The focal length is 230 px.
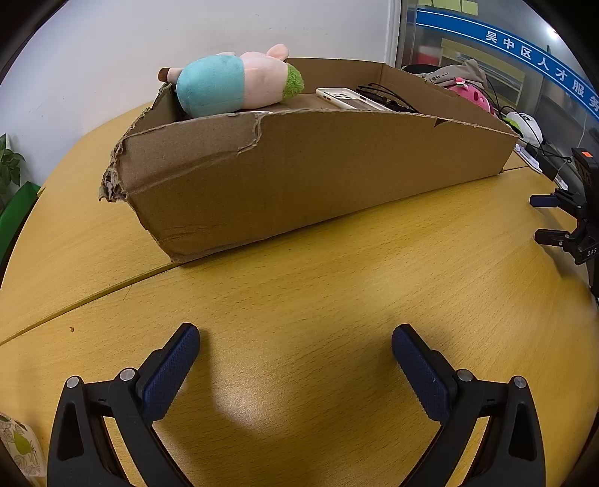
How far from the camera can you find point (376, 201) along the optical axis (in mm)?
167

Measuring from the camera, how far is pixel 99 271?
0.147m

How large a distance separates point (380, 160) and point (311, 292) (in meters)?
0.090

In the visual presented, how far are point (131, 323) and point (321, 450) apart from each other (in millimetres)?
142

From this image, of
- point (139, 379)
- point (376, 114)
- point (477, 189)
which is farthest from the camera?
point (477, 189)

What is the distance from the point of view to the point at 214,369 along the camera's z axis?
112mm

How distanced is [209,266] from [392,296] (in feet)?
0.406

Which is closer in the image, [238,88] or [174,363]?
[174,363]

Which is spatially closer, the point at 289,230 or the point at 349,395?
the point at 349,395

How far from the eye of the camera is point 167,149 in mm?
70

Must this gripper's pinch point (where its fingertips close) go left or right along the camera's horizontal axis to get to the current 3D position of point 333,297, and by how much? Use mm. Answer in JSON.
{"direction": "right", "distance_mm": 23}

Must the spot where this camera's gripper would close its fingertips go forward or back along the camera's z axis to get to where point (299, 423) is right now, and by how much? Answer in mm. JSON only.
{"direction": "back", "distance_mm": 35}

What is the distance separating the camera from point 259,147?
0.084 m

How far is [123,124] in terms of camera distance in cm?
41.3

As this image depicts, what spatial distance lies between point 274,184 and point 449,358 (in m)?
0.144

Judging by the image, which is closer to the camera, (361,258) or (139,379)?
(139,379)

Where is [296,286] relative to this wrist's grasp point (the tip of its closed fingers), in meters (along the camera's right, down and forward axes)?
(0.000, -0.017, 0.012)

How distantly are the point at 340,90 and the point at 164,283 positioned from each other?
0.438 meters

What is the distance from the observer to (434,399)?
6.1cm

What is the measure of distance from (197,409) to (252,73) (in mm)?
361

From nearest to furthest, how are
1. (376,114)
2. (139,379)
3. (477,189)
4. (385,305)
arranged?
(139,379) → (376,114) → (385,305) → (477,189)

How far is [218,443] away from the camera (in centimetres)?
8.7

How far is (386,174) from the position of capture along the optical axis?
0.137 meters

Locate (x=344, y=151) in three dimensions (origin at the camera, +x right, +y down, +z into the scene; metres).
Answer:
(0.024, -0.053, 0.104)

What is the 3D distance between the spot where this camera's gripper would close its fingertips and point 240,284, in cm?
4.2

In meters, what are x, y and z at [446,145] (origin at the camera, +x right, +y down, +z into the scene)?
(0.112, -0.083, 0.129)

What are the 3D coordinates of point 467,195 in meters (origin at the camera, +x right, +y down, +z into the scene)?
(0.198, -0.072, 0.204)
